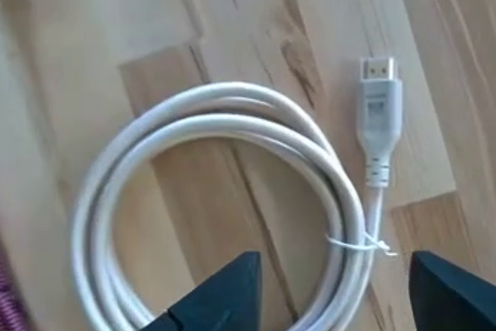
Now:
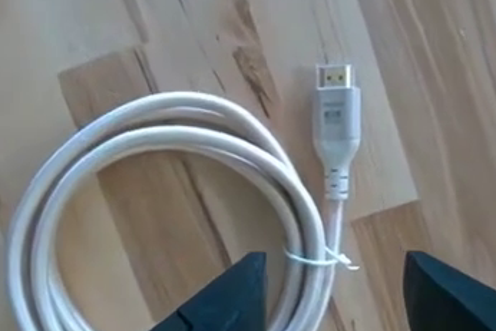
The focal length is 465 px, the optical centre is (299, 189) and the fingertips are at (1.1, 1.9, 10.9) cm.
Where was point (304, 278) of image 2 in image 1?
[344, 261]
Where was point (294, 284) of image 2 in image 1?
[335, 267]
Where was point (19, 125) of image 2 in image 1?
[82, 113]
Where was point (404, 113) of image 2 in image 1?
[446, 106]
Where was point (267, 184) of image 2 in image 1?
[310, 171]
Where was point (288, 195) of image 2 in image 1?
[331, 182]
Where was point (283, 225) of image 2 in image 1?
[325, 211]
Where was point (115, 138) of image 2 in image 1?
[168, 126]
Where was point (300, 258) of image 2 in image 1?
[340, 243]
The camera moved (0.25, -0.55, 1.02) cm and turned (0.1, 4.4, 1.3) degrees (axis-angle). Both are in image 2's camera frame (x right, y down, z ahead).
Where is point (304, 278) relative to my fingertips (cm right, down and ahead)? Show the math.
Match in image 1: (344, 261)
Lens distortion: small
With the camera's turn undone = (344, 261) rotated by (-0.1, -4.4, -1.3) degrees = (310, 261)
Parallax in y = 261 - 278 = -17 px
Pixels from centre = 261 - 189 = 72 px
Depth = (focal length * move down - pixels from centre * move ahead) / parallax = (465 * (-0.55) - 72 * 1.02) / (-17) = (-255.75 - 73.44) / (-17) = -329.19 / (-17) = 19.4 cm
Right of the camera = (x - centre x) * depth / focal length = (304 - 299) * 19.4 / 465 = 0.2 cm
Down from the camera = (y - centre y) * depth / focal length = (278 - 189) * 19.4 / 465 = 3.7 cm
From the fingertips = (right, down, depth) - fingertips = (0.2, 3.7, 19.4) - (1.1, 1.9, 10.9) = (-0.9, 1.8, 8.5) cm
Would closing now pinch that exact spot? no
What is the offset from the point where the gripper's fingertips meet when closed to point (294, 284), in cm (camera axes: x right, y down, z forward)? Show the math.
Match in image 1: (335, 267)
Lens distortion: small
With the camera's turn undone = (335, 267) rotated by (-0.1, -4.4, -1.3) degrees = (301, 267)
Parallax in y = 267 - 284 = -17 px
Pixels from centre = 267 - 189 = 78 px
Depth = (focal length * move down - pixels from centre * move ahead) / parallax = (465 * (-0.55) - 78 * 1.02) / (-17) = (-255.75 - 79.56) / (-17) = -335.31 / (-17) = 19.7 cm
Right of the camera = (x - centre x) * depth / focal length = (294 - 299) * 19.7 / 465 = -0.2 cm
Down from the camera = (y - centre y) * depth / focal length = (284 - 189) * 19.7 / 465 = 4.0 cm
From the fingertips = (right, down, depth) - fingertips = (-0.2, 4.0, 19.7) - (1.1, 1.9, 10.9) = (-1.3, 2.1, 8.8) cm
Would closing now pinch that exact spot? no
